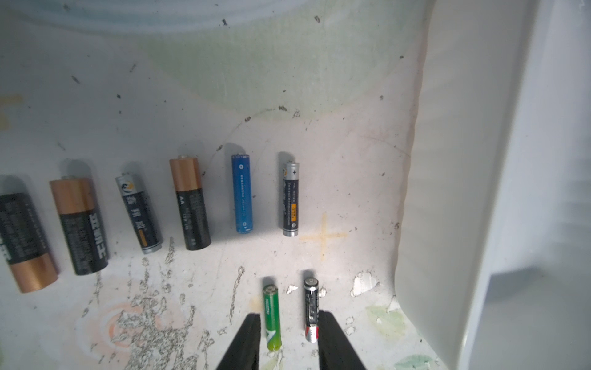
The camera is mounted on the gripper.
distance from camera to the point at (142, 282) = 0.129m
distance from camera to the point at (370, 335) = 0.163m
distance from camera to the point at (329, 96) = 0.123m
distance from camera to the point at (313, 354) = 0.159m
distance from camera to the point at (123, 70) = 0.106m
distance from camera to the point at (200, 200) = 0.115m
